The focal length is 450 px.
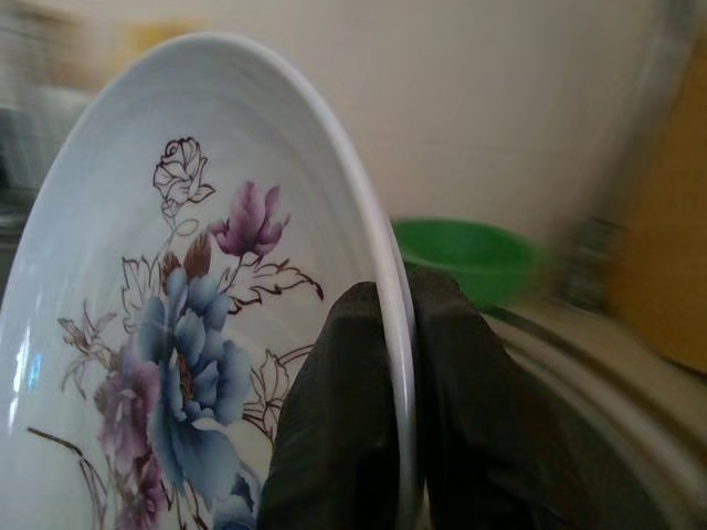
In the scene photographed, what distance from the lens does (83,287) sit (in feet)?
0.600

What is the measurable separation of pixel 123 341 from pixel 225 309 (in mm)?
62

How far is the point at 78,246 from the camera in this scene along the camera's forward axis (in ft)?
0.603

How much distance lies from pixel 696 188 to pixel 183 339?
37.6 centimetres

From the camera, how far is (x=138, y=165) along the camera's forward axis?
0.546ft

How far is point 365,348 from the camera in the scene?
0.066 m

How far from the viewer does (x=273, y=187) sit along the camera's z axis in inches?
4.90

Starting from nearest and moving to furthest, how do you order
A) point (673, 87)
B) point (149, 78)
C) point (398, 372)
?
point (398, 372) < point (149, 78) < point (673, 87)

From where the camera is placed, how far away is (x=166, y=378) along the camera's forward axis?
14.3 cm

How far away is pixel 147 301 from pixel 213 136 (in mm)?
65

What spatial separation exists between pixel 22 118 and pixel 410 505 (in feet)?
1.465

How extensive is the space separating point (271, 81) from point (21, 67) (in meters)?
0.395

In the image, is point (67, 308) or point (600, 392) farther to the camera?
point (600, 392)

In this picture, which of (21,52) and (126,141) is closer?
(126,141)

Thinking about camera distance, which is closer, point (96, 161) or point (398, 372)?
point (398, 372)

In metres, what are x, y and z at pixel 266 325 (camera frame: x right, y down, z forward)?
(-0.023, 0.017, 0.121)

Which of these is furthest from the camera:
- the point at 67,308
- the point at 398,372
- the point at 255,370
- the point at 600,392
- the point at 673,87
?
the point at 673,87

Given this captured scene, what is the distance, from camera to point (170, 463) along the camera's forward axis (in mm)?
134

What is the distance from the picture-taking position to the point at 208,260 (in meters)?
0.141

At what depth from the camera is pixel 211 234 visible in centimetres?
14.2

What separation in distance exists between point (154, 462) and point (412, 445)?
108 mm

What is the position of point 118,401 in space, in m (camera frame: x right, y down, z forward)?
(-0.084, 0.051, 0.161)

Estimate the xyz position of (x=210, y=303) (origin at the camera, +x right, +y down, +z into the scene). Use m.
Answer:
(-0.043, 0.013, 0.136)
